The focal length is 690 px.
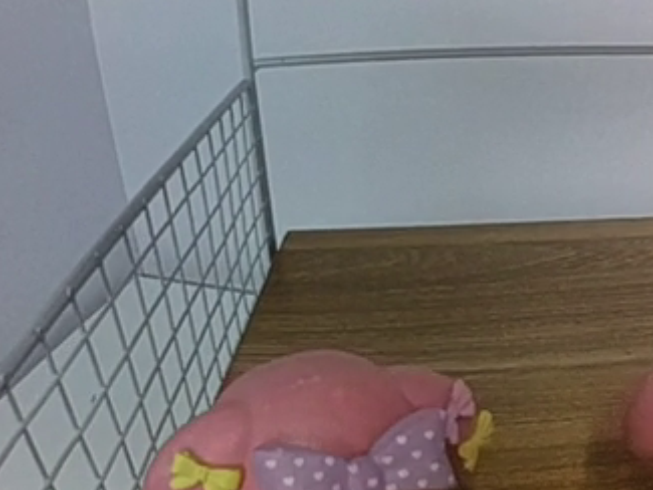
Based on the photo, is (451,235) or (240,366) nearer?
(240,366)

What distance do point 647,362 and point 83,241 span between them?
64.1 cm

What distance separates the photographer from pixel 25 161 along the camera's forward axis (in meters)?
0.617

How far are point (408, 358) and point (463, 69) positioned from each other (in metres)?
0.411

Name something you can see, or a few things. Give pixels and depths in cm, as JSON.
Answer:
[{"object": "shelf", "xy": [569, 276], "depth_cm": 22.5}]

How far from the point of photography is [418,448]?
97 millimetres

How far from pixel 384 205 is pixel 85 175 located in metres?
0.319

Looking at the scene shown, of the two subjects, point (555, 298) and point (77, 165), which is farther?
point (77, 165)

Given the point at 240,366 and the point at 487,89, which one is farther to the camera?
the point at 487,89

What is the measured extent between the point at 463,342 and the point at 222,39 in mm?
505

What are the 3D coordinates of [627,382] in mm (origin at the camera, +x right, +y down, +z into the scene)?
(81, 38, 173)

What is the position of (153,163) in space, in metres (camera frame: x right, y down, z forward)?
(-0.189, -0.088, 0.736)

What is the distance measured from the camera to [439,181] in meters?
0.613

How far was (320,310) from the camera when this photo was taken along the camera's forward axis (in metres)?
0.226

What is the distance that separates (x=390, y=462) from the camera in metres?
0.096

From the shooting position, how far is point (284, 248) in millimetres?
269

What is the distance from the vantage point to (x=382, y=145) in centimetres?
61.7

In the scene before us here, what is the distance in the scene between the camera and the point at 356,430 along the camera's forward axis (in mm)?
99
